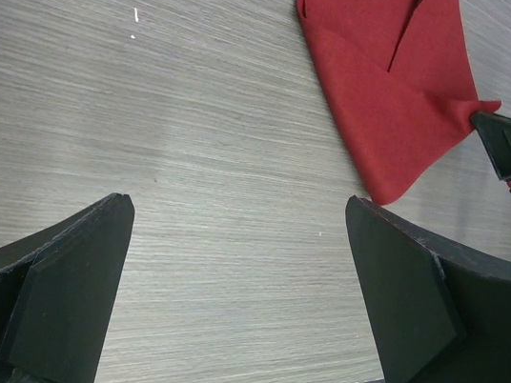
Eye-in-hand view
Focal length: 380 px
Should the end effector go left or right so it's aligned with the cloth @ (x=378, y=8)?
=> right
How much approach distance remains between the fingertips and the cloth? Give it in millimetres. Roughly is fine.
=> 309
